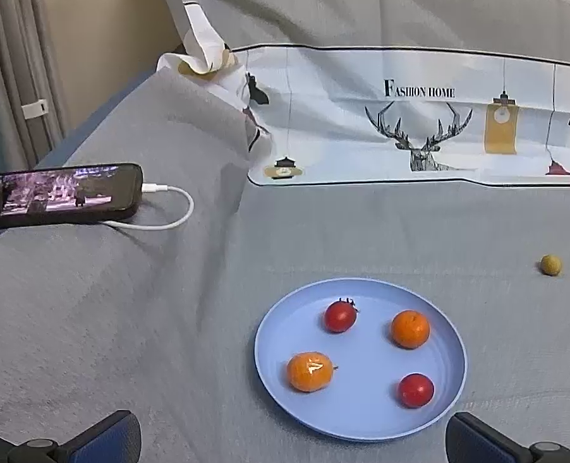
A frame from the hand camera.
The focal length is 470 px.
<question>Along the viewing direction, how far away is the point at [478, 91] in mm? Format: JSON</question>
<answer>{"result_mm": 755}</answer>
<question>Given the point at [497, 419] and the point at [479, 275], return the one farther from the camera. Format: JSON</question>
<answer>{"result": "point at [479, 275]"}</answer>
<question>For the point at [164, 333] and the point at [6, 79], whose distance to the camera is larger? Format: JSON</question>
<answer>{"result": "point at [6, 79]"}</answer>
<question>distance the point at [6, 79] and the point at [479, 275]
Give it in mm. Format: JSON</question>
<answer>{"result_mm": 907}</answer>
